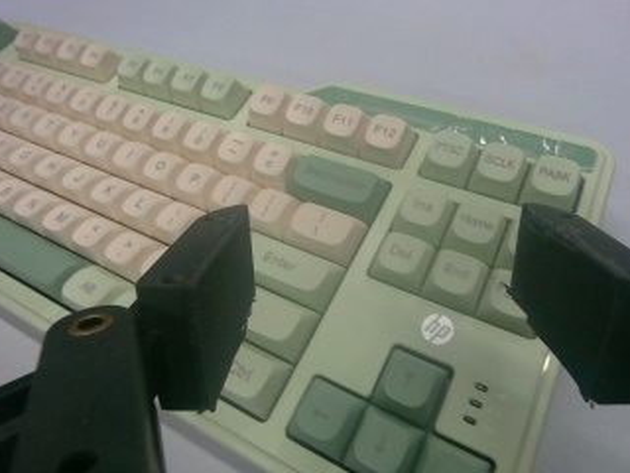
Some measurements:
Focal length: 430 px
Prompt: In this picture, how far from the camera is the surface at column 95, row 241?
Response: 17.3 centimeters

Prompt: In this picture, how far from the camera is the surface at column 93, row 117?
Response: 21.5 centimeters

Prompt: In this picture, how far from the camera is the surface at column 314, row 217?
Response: 15.7 centimeters

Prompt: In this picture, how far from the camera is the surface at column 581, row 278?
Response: 7.3 centimeters

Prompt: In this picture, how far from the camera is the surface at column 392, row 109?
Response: 18.2 centimeters

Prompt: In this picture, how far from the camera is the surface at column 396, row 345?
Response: 13.3 centimeters

